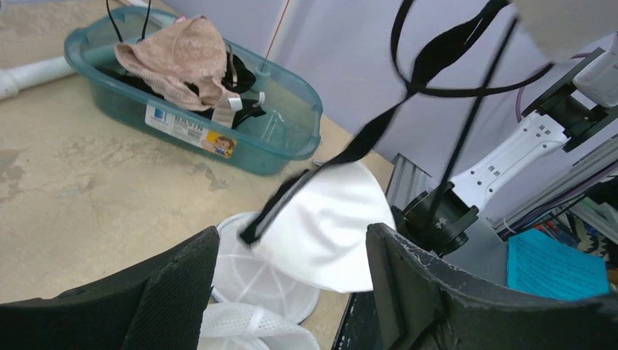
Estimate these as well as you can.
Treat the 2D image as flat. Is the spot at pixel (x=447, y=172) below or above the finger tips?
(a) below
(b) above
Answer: (b)
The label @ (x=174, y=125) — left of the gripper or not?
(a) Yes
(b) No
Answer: (a)
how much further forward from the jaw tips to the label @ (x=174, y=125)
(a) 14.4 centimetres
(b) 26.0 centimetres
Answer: (b)
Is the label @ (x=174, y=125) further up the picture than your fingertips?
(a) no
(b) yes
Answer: (b)
